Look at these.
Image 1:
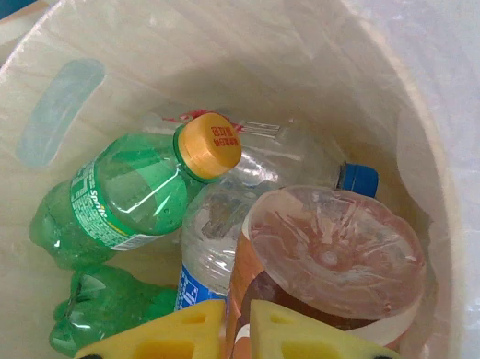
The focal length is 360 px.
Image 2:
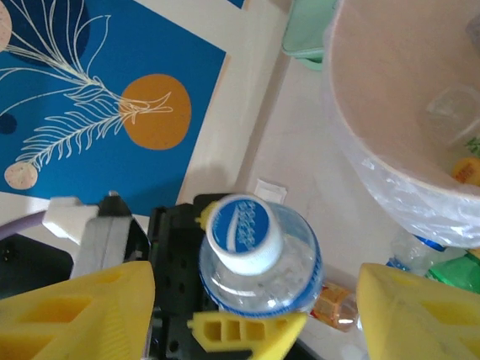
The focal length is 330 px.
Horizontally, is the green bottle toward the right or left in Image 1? left
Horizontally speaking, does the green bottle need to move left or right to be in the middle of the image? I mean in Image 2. left
